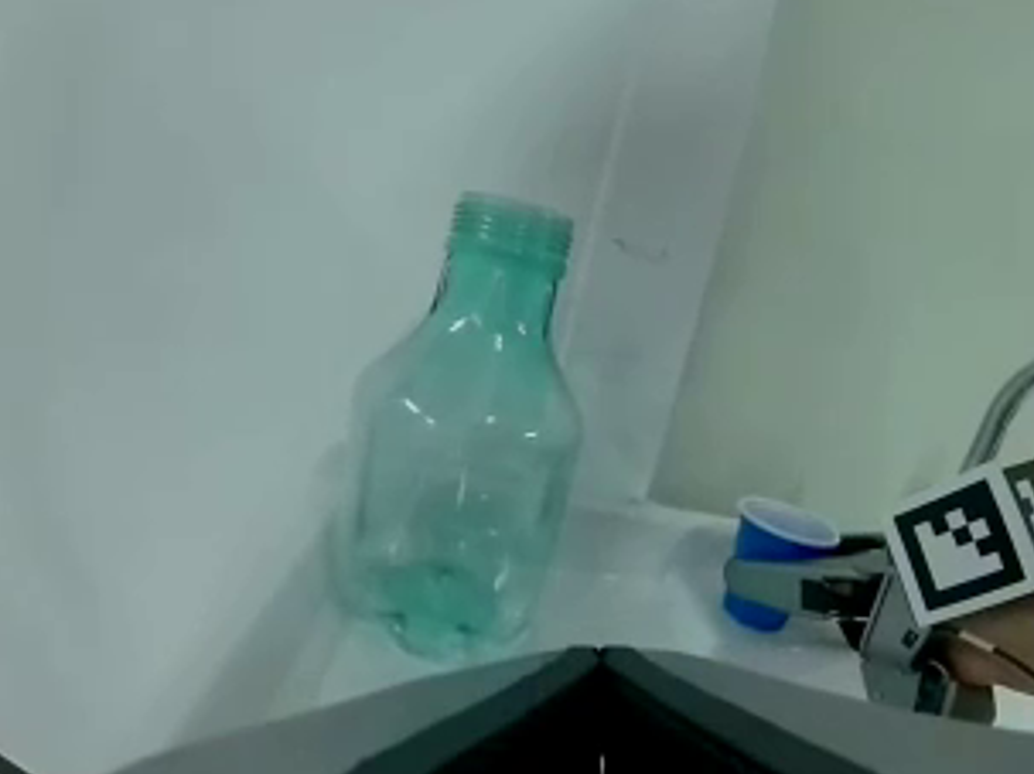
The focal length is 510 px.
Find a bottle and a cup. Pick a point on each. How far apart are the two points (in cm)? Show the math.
Bottle: pixel (462, 417), depth ≈ 24.7 cm
Cup: pixel (772, 533), depth ≈ 33.2 cm
Offset across the image ≈ 20.3 cm
Depth offset = 33.2 - 24.7 = 8.5 cm
Straight-line distance = sqrt(offset across the image^2 + depth offset^2) = sqrt(20.3^2 + 8.5^2) = 22.0 cm
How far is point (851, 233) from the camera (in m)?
0.54
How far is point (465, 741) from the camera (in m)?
0.07
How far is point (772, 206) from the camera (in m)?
0.52
